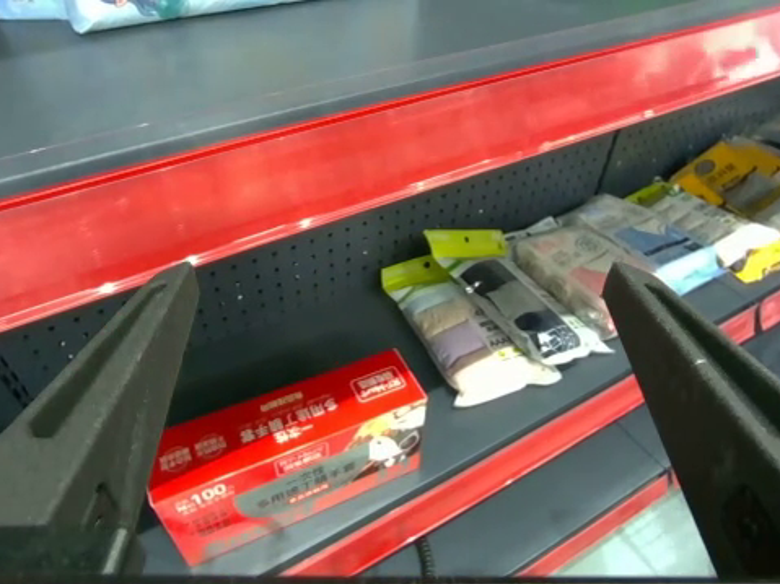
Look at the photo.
The red box — real length (cm)? Leave out the unit.
=> 24.2
